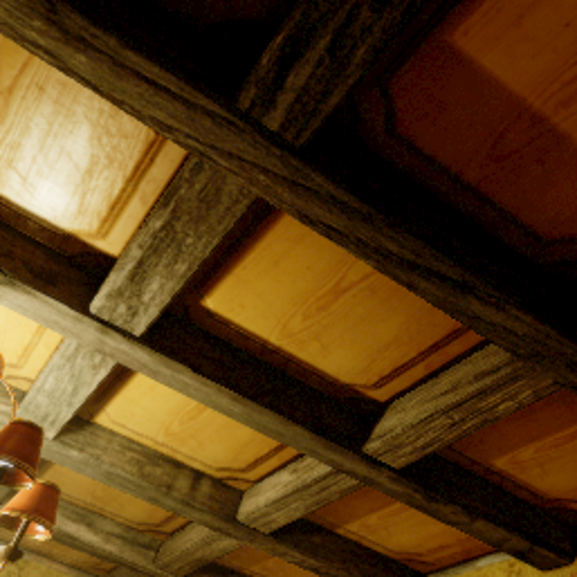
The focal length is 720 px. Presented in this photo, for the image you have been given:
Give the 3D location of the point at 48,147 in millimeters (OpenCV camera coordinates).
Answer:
(-509, -313, 1679)

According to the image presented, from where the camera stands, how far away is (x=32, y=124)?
1640mm

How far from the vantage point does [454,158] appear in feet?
4.51

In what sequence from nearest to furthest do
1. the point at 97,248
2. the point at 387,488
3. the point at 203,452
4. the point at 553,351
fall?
the point at 553,351, the point at 97,248, the point at 387,488, the point at 203,452

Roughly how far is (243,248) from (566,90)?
0.85 m

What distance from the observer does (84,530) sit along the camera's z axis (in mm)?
3343

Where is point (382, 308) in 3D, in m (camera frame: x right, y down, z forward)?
(0.25, 0.05, 1.78)

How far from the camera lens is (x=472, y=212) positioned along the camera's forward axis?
1.46 m

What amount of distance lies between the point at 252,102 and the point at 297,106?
0.27 feet

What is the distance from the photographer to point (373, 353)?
76.2 inches

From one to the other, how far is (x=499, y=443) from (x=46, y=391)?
1385 millimetres

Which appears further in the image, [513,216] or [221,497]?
[221,497]

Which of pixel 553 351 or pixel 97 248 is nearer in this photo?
pixel 553 351

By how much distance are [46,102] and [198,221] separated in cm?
39

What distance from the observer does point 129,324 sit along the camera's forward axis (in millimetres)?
1926

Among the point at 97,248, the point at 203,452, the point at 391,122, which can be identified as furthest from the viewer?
the point at 203,452

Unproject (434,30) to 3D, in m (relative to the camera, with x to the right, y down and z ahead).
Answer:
(0.25, -0.44, 1.19)

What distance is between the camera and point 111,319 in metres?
1.93

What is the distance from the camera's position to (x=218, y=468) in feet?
8.93

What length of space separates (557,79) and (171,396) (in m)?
1.63

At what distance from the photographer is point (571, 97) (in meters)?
1.20

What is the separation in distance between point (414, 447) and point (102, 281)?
3.16 ft
